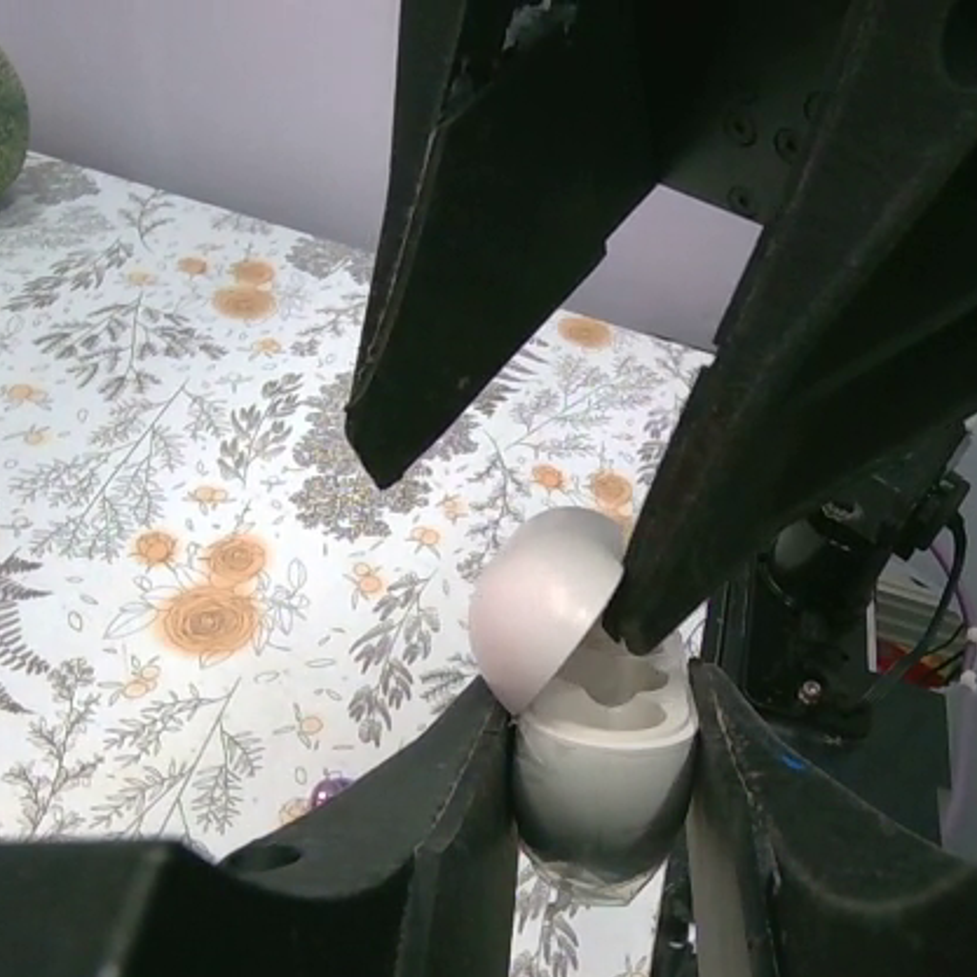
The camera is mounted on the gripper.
Tell me how long the lid @ (x=547, y=586) is, end to end. [millimeters]
about 27 mm
